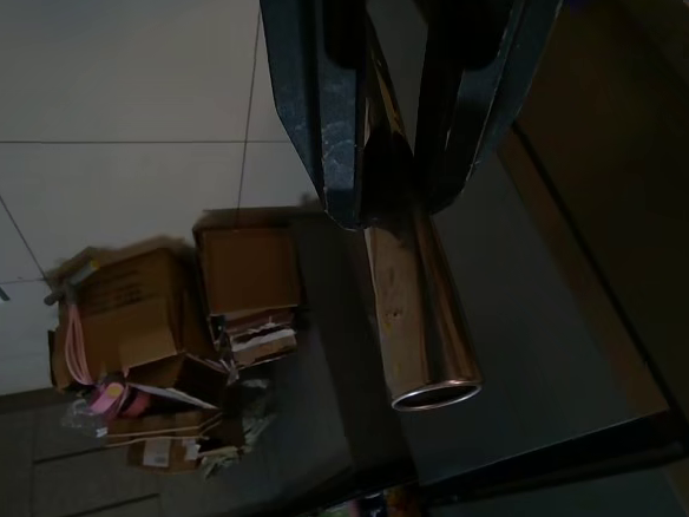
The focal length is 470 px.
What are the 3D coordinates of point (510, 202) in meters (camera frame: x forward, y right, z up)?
(0.529, 0.188, 0.063)

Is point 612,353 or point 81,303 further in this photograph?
point 81,303

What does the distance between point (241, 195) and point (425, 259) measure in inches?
44.22

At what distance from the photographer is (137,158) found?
968 millimetres

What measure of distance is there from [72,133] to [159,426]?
0.764 meters

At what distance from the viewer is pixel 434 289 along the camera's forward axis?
0.082 meters

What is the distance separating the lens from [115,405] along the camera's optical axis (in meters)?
1.128

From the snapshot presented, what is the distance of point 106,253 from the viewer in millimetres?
1209

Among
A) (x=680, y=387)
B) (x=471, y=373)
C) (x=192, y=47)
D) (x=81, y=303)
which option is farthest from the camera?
(x=81, y=303)

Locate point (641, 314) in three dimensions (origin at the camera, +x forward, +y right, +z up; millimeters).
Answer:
(457, 295, -56)

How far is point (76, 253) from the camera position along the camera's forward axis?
1.179m

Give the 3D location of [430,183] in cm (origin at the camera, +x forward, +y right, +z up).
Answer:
(9.3, 1.7, 1.5)

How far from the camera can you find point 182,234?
48.41 inches

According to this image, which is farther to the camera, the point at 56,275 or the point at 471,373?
the point at 56,275

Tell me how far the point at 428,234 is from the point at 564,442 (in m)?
0.494

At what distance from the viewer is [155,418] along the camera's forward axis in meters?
1.234

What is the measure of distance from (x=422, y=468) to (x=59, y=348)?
906 millimetres

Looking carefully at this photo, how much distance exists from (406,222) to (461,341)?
0.024 meters

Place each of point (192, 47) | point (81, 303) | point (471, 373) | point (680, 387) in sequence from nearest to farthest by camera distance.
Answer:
1. point (471, 373)
2. point (680, 387)
3. point (192, 47)
4. point (81, 303)

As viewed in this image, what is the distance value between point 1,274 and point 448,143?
141.0 centimetres

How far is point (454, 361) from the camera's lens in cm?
7.7

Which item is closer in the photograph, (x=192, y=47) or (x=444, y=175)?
(x=444, y=175)

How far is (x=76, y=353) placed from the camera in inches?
43.72
